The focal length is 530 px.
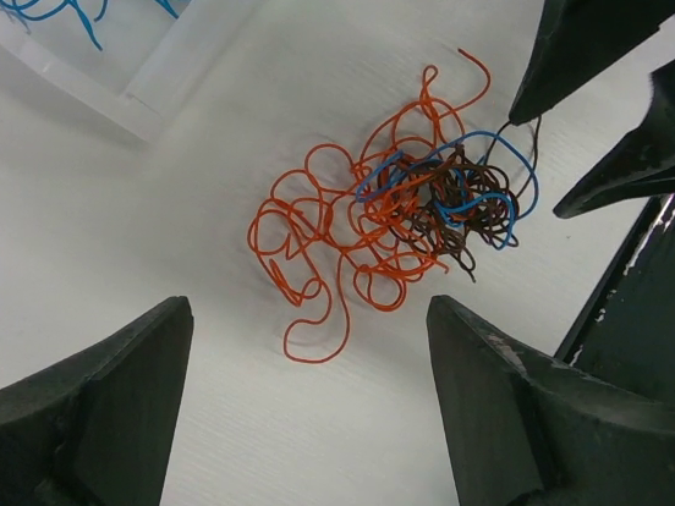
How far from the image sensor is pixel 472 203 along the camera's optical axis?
0.290 m

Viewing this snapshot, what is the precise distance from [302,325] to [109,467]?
0.759ft

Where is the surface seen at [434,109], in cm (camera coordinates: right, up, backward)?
(5.6, 8.3, -30.7)

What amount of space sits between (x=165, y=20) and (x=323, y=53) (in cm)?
8.9

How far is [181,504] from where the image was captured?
1.071 feet

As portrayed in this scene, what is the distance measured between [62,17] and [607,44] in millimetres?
271

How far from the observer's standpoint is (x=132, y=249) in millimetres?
301

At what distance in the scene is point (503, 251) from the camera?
12.85 inches

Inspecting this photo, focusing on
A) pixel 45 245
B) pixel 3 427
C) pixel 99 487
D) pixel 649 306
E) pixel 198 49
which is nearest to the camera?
pixel 3 427

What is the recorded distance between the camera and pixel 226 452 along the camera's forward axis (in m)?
0.325

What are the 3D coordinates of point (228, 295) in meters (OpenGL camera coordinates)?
(-0.065, -0.025, -0.311)

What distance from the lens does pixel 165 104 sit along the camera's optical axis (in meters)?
0.262

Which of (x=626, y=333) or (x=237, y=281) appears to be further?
(x=626, y=333)

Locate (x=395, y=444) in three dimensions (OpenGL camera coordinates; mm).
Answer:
(36, -120, -337)

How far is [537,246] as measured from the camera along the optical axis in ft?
1.077

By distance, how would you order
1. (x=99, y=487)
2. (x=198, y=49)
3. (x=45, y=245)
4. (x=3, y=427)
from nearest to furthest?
1. (x=3, y=427)
2. (x=99, y=487)
3. (x=198, y=49)
4. (x=45, y=245)

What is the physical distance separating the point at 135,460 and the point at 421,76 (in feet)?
0.866

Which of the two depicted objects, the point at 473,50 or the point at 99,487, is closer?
the point at 99,487

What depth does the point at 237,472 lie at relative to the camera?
0.328 meters

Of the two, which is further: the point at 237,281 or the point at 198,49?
the point at 237,281

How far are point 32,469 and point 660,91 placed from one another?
0.556 feet

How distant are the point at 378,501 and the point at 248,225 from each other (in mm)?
194

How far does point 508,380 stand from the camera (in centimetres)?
9.0
